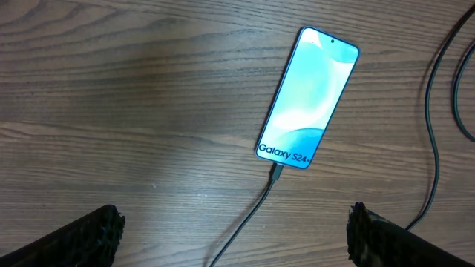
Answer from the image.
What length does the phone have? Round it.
16 centimeters or so.
